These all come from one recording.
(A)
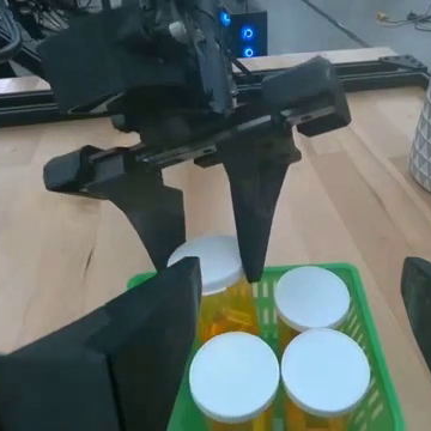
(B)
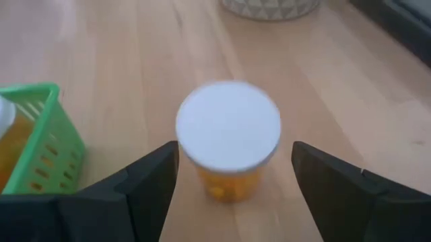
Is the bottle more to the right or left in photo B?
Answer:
left
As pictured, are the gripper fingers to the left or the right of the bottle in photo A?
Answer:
left
